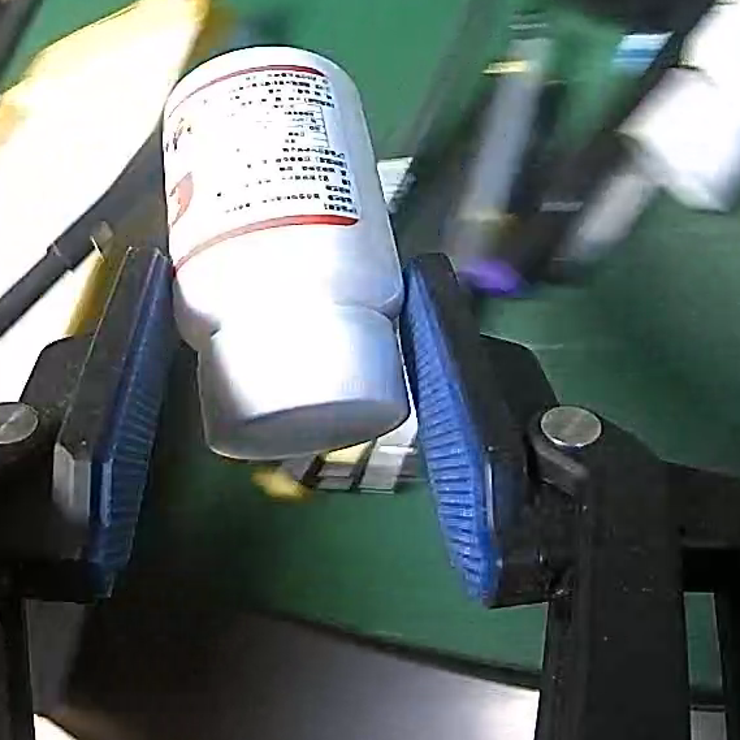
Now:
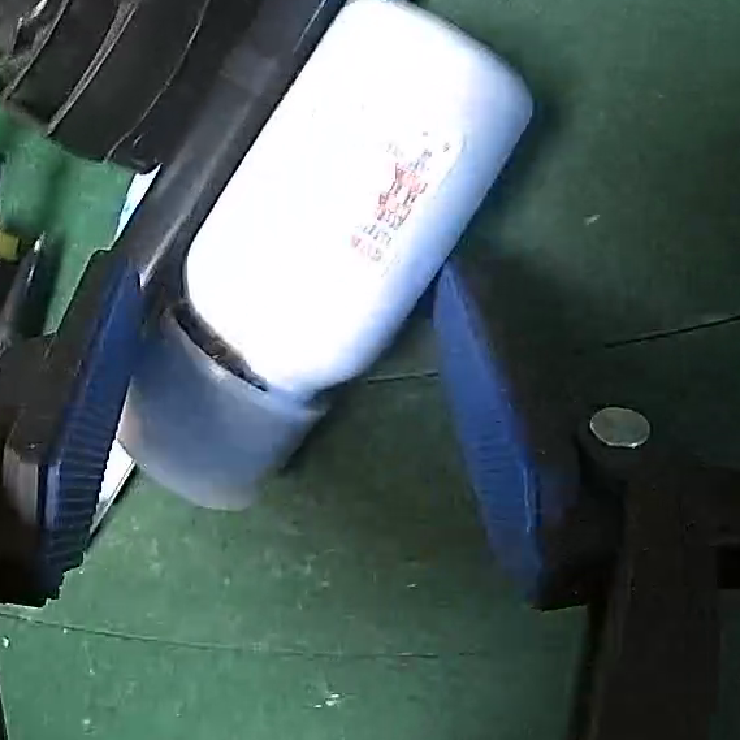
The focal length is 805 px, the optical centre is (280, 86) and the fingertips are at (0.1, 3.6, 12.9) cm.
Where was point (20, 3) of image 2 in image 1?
out of view
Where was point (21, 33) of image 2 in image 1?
out of view
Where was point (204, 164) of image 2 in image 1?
[702, 13]
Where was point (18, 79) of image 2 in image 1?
out of view
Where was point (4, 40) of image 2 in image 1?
out of view
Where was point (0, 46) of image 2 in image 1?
out of view
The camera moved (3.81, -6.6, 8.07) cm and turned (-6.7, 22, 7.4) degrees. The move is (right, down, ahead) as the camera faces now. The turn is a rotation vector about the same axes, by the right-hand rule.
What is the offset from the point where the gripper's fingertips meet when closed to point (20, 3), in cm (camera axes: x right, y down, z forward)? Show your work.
Match in image 1: out of view, so can't triangulate
Estimated depth ≈ 16.0 cm
Right of the camera ≈ -5.4 cm
Down from the camera ≈ -1.7 cm
Offset = (right, down, depth) − fingertips = (-5.4, -1.7, 16.0) − (0.1, 3.6, 12.9) = (-5.5, -5.3, 3.1) cm
Would the fingertips close on that exact spot? no
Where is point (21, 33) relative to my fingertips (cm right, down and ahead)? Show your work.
Match in image 1: out of view, so can't triangulate
Estimated depth ≈ 15.5 cm
Right of the camera ≈ -5.2 cm
Down from the camera ≈ -1.1 cm
Offset = (right, down, depth) − fingertips = (-5.2, -1.1, 15.5) − (0.1, 3.6, 12.9) = (-5.3, -4.7, 2.6) cm
Would the fingertips close on that exact spot? no
